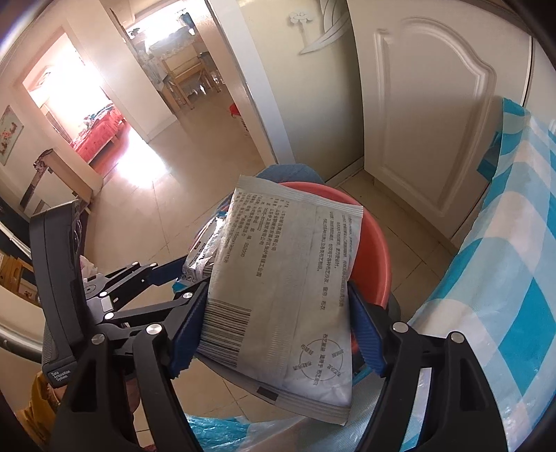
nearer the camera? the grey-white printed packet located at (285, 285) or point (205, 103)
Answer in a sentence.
Of the two, the grey-white printed packet located at (285, 285) and point (205, 103), the one nearest the camera is the grey-white printed packet located at (285, 285).

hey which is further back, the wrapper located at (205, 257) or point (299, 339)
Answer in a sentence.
Measured from the camera, the farther of the wrapper located at (205, 257) and point (299, 339) is the wrapper located at (205, 257).

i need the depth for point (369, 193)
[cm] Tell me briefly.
The distance between the lens and point (369, 193) is 78.0 cm.

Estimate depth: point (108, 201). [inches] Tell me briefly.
Point (108, 201) lies at roughly 60.5 in from the camera.

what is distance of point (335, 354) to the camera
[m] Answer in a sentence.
Relative to the camera, point (335, 354) sits at a depth of 0.086 m.

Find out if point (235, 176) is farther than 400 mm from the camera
Yes

